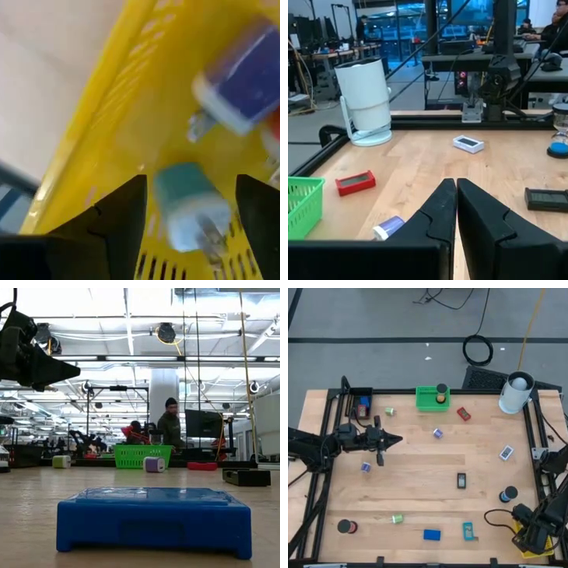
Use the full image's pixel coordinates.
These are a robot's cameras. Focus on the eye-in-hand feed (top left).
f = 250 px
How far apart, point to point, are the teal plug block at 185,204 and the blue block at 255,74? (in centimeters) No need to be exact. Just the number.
6

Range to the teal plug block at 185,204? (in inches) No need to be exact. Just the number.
4

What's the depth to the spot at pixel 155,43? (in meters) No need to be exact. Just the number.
0.10

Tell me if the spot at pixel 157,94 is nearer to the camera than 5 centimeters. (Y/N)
N

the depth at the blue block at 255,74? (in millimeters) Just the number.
75

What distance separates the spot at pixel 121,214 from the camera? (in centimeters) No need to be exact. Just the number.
7

